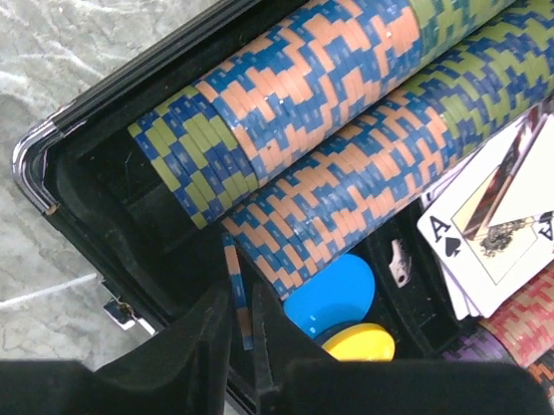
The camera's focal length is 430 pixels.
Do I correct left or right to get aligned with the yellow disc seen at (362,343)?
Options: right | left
right
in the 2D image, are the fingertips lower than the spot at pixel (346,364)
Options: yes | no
no
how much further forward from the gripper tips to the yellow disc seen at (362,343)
13 mm
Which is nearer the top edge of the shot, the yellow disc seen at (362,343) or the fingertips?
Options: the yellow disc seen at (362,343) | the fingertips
the fingertips
